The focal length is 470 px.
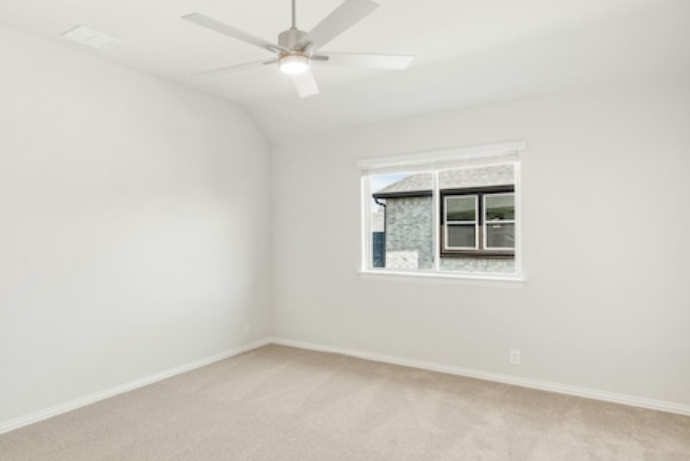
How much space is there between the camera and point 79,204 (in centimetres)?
339

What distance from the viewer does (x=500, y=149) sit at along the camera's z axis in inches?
167

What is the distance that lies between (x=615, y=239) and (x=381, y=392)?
7.06 ft

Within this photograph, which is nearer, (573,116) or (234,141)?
(573,116)

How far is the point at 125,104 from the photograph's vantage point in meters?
3.75

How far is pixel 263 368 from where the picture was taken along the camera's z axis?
14.4 feet

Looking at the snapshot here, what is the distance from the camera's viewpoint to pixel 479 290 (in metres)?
4.32

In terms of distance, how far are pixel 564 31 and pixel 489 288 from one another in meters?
2.08

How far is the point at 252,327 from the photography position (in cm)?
513

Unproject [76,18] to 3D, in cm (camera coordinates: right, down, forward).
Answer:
(-174, -137, 288)

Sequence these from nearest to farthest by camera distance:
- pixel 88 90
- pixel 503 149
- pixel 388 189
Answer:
pixel 88 90 → pixel 503 149 → pixel 388 189

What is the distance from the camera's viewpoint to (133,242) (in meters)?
3.81

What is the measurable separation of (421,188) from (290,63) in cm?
267

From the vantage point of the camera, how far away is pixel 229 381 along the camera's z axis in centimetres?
401

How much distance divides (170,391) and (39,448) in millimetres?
1144

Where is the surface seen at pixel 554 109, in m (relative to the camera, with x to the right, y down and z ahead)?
(1.68, -0.98, 4.05)

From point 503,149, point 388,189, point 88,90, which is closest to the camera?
point 88,90

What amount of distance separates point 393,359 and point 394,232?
1.29m

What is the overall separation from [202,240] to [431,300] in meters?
2.27

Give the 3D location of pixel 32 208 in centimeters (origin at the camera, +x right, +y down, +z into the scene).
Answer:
(-220, -15, 309)

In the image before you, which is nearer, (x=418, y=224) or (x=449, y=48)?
(x=449, y=48)

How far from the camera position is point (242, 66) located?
2.67 meters
